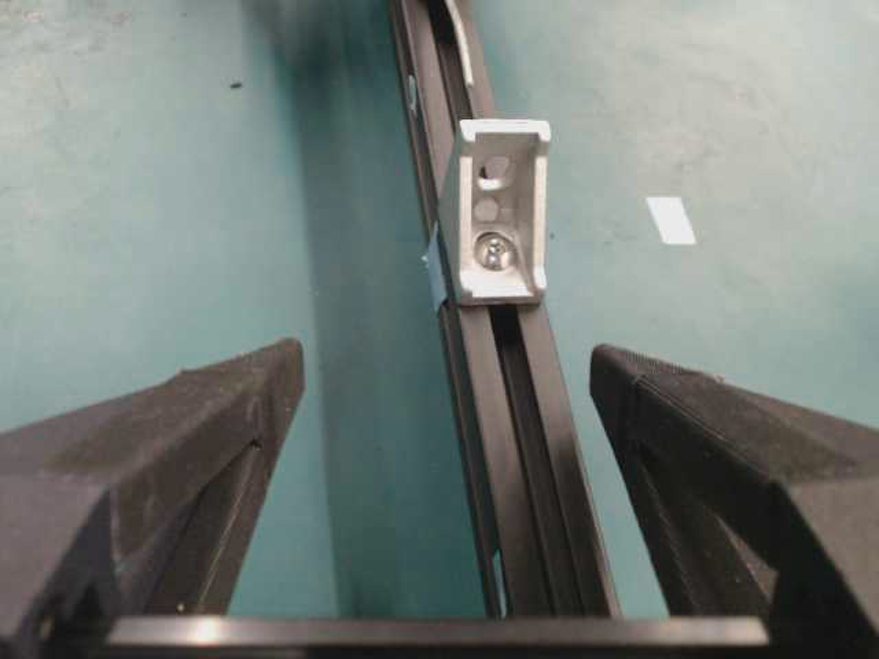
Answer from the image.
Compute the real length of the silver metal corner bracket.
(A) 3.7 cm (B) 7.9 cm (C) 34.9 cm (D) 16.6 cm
A
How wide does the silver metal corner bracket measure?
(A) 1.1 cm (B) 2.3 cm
B
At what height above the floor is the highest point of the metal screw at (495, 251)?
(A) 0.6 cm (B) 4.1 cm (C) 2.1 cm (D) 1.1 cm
B
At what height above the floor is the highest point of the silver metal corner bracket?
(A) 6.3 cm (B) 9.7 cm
A
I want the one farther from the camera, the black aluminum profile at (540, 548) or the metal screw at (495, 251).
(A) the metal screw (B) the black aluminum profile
A
